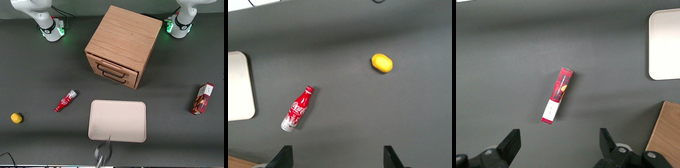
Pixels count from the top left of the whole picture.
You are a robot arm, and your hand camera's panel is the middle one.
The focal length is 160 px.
Prompt: Set the gripper width for the red cola bottle at pixel (298, 109): how wide is it?
A. 24 millimetres B. 54 millimetres C. 16 millimetres D. 36 millimetres
Response: B

Prompt: Teleop here, how wide is the yellow lemon at pixel (381, 63) so I can set the jaws?
A. 55 millimetres B. 91 millimetres C. 33 millimetres D. 20 millimetres
Response: A

Prompt: I need to know which is larger in reality, the yellow lemon at pixel (381, 63) or the red cola bottle at pixel (298, 109).
A. the red cola bottle B. the yellow lemon
Response: A

